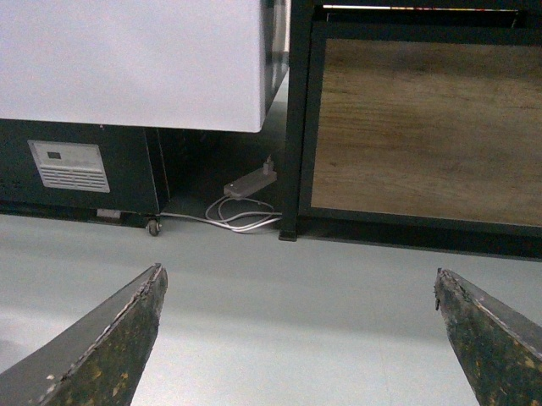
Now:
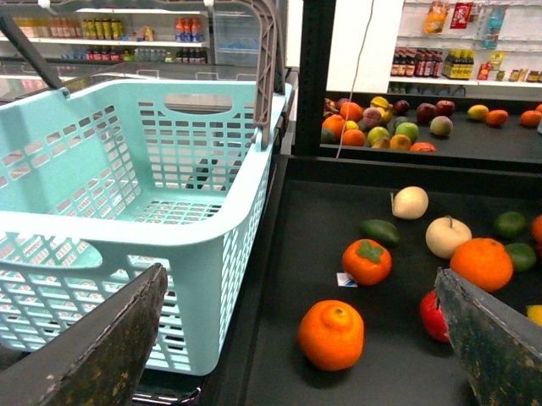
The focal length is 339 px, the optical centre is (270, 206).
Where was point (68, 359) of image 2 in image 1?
on the gripper
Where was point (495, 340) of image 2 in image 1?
on the gripper
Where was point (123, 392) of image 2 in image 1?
on the gripper
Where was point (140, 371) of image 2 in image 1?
on the gripper
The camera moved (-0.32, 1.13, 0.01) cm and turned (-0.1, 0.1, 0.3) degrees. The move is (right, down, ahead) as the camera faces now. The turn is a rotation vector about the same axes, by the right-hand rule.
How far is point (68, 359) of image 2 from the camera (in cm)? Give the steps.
In image 1: it moves with the camera, so can't triangulate
Depth by eye ≈ 6.3 cm
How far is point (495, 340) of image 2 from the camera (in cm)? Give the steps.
In image 1: it moves with the camera, so can't triangulate
Depth by eye ≈ 7.8 cm
